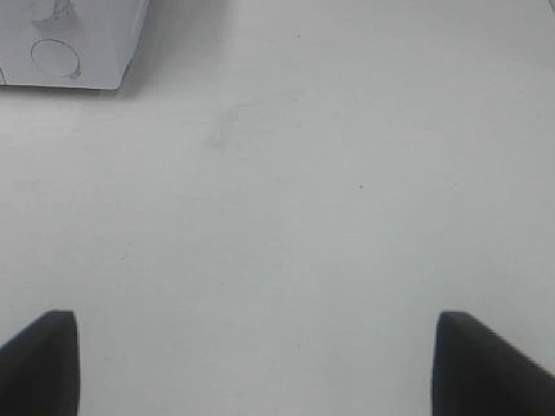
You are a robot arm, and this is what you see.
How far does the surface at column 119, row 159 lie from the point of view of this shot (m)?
Estimated at 0.487 metres.
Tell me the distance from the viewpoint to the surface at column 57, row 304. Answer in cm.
40.5 centimetres or so.
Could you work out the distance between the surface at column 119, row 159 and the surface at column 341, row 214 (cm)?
About 17.4 centimetres.
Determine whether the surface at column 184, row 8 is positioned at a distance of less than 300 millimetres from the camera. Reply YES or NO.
NO.
